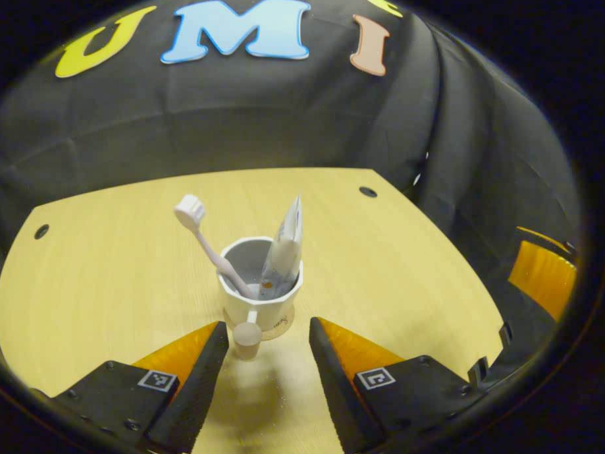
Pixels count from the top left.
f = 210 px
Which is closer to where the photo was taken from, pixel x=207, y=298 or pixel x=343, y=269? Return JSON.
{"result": "pixel x=207, y=298"}
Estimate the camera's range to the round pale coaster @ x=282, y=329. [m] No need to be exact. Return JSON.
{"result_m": 0.25}
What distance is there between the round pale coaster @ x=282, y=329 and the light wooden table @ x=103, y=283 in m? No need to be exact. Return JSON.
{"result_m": 0.31}
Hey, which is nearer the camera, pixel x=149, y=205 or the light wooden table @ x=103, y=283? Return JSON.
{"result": "light wooden table @ x=103, y=283"}
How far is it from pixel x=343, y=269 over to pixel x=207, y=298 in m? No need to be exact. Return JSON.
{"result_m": 0.23}
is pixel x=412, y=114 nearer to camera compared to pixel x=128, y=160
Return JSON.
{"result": false}
